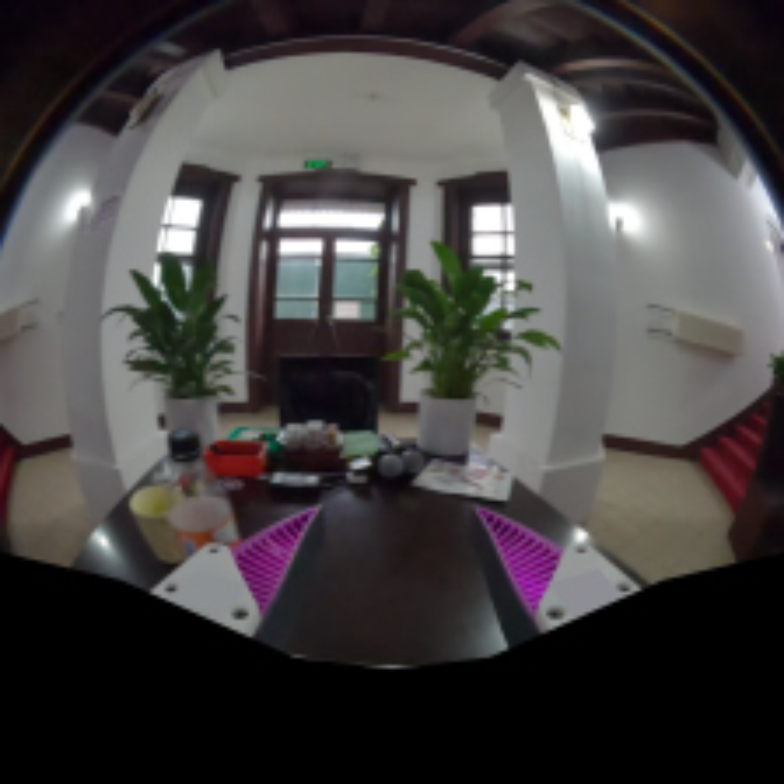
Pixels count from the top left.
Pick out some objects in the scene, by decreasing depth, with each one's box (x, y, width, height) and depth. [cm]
black chair: [280, 368, 98, 62]; 118.1 cm
potted green plant: [385, 242, 175, 213]; 80.9 cm
white plant pot: [416, 392, 60, 66]; 77.8 cm
magazine: [413, 455, 98, 45]; 64.9 cm
white plant pot: [164, 396, 56, 52]; 64.2 cm
potted green plant: [102, 252, 136, 192]; 58.5 cm
red plastic box: [203, 441, 63, 35]; 57.8 cm
clear plastic bottle: [168, 430, 70, 126]; 24.2 cm

